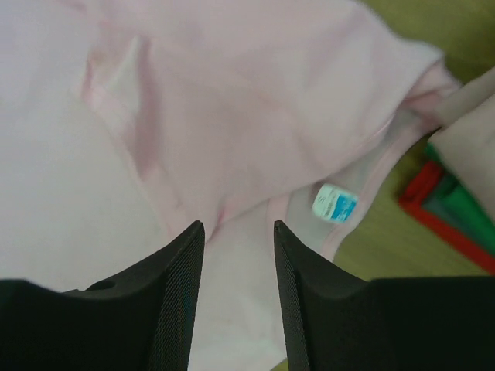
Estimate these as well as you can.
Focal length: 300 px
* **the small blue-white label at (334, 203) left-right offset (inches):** right by 2.6
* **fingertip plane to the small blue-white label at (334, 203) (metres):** 0.050
